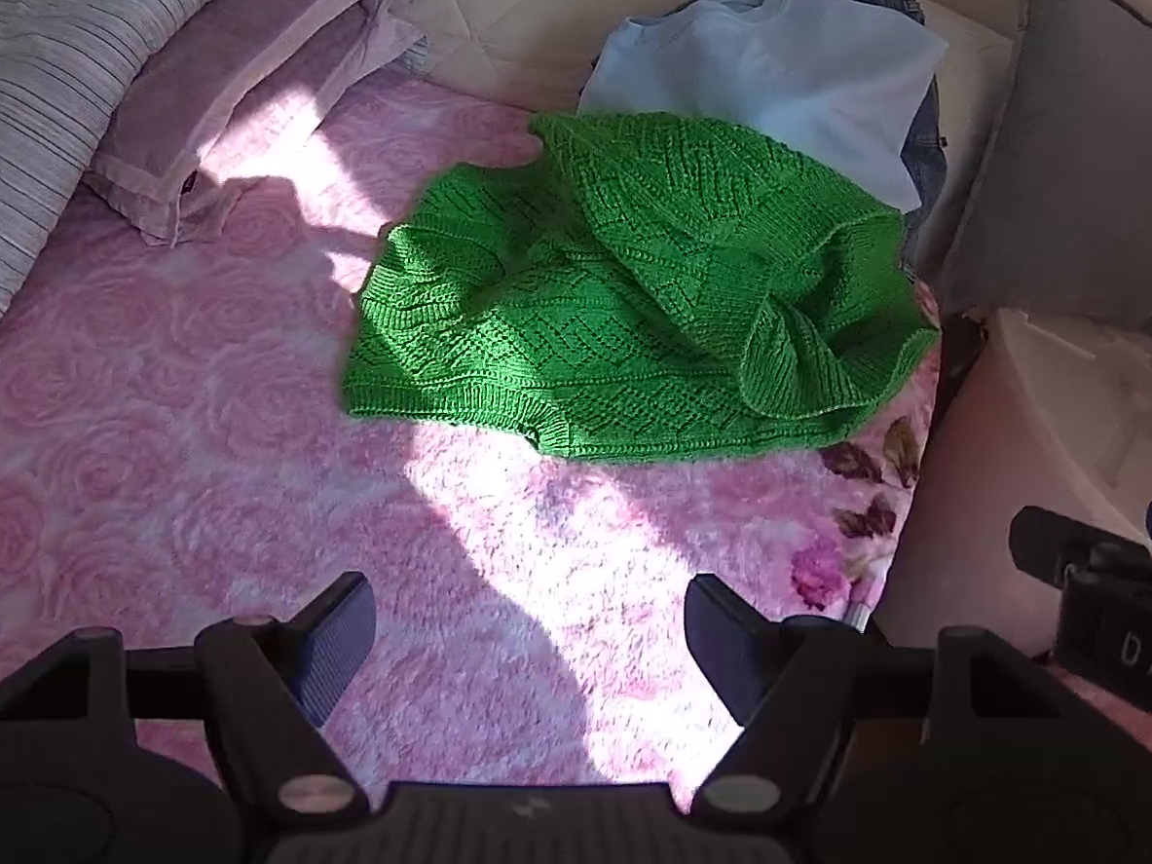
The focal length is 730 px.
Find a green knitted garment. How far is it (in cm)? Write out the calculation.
Location: (666, 287)
Edge pixels: (625, 460), (672, 115)
Size in the image = sqrt((672 - 625)**2 + (460 - 115)**2) = 348 px
Real size ~ 30.0 cm
Distance from the camera = focal length * real size / size in the image = 730 * 30.0 / 348 = 62.9 cm
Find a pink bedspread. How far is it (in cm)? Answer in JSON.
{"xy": [146, 459], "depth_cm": 53.7}
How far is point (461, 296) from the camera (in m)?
0.710
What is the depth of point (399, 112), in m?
0.902
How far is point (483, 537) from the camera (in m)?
0.568
